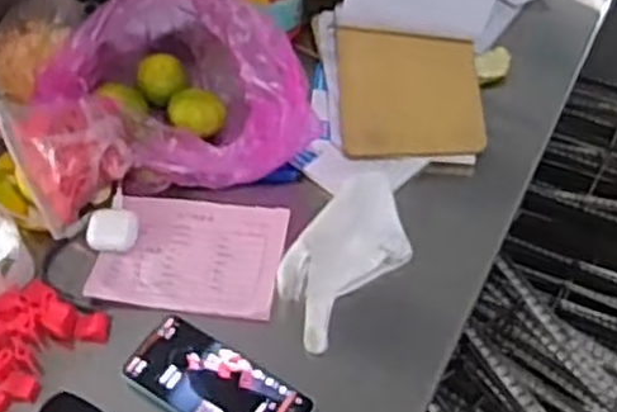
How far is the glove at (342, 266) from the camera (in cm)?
80.6
